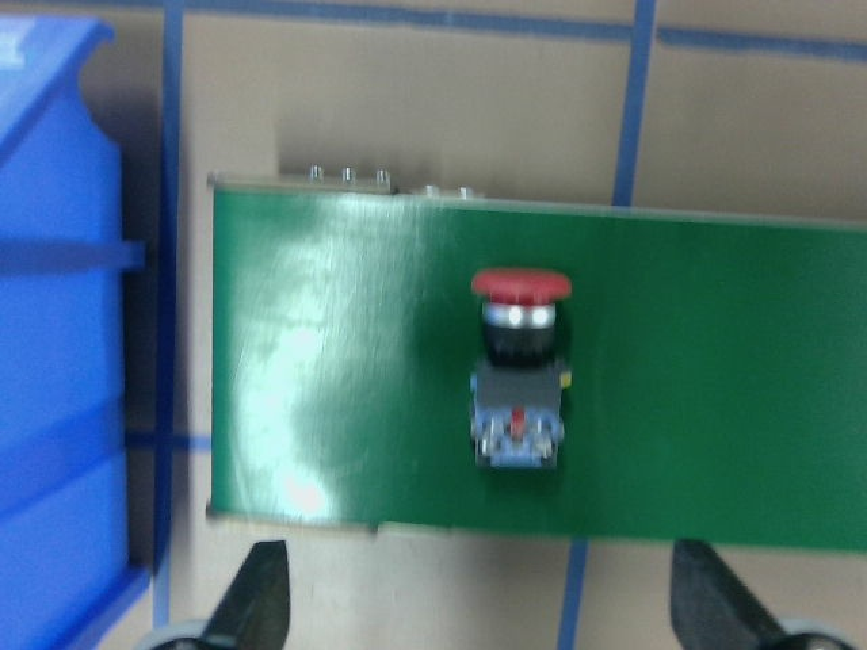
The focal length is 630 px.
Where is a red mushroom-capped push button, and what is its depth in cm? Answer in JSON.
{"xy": [529, 287], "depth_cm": 26.4}
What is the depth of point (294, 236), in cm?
26.9
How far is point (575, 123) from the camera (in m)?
0.325
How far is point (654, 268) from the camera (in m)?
0.267
